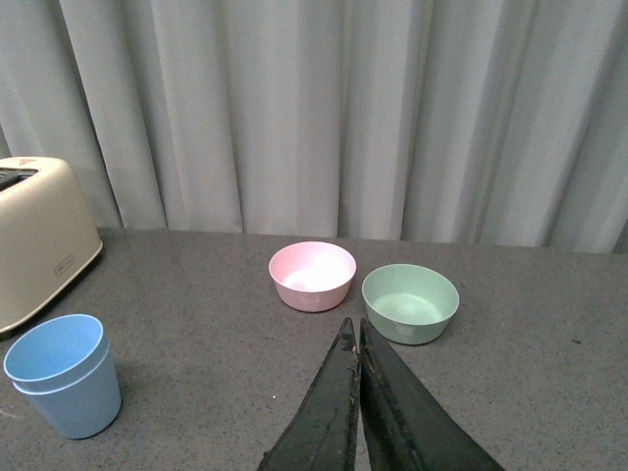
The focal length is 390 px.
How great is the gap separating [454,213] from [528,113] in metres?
0.188

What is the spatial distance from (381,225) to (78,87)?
0.531 meters

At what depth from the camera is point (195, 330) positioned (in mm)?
495

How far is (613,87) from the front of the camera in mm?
564

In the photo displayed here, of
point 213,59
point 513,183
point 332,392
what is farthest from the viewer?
point 513,183

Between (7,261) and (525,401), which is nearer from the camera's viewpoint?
(525,401)

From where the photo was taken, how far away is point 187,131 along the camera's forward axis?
0.597 meters

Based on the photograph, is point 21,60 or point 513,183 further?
point 513,183

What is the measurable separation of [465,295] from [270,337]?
0.918ft

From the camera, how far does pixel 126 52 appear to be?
556 mm

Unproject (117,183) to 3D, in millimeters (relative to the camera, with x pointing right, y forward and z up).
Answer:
(-336, 661, 96)

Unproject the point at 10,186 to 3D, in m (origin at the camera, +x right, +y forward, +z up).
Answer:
(-0.389, 0.494, 0.068)

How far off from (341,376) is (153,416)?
0.383m

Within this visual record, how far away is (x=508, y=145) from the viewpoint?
63.7 cm

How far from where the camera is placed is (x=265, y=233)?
718 mm

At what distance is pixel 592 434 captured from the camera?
370 mm

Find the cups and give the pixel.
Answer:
[65, 387]

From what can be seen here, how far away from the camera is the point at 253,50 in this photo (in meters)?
0.550
